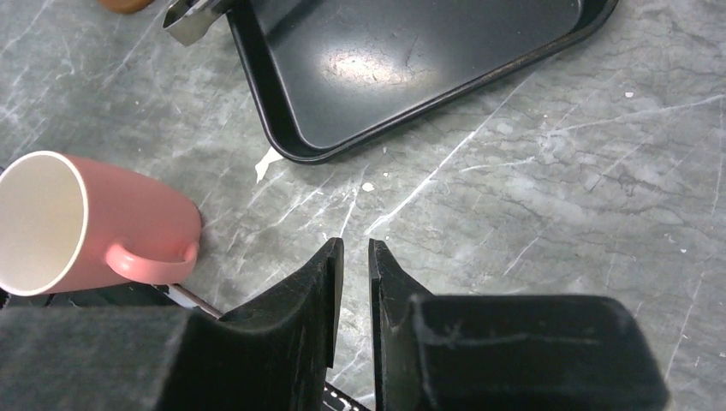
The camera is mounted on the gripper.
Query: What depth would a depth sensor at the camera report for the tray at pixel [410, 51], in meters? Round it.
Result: About 0.26 meters.
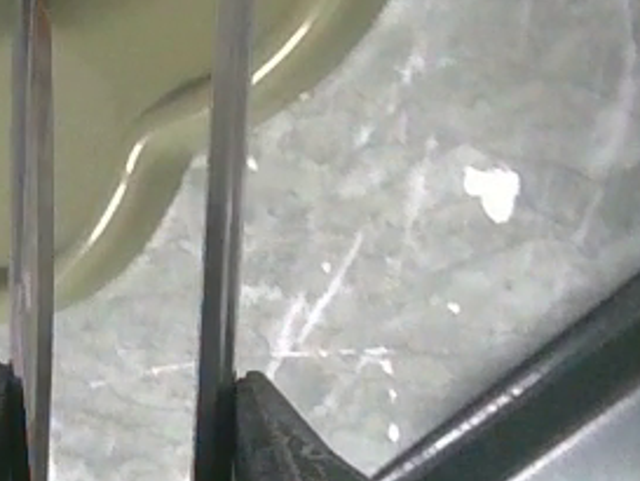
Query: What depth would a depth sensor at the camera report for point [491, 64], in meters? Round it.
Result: About 0.22 meters.
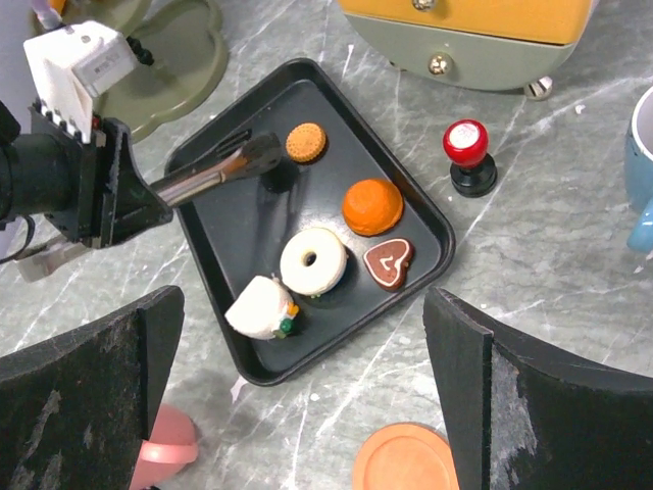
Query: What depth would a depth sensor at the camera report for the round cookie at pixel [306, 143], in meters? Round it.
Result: About 0.51 meters.
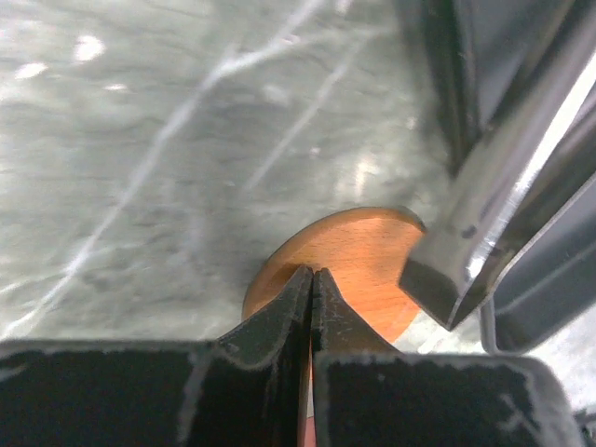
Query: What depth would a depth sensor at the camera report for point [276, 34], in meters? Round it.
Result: About 0.11 meters.
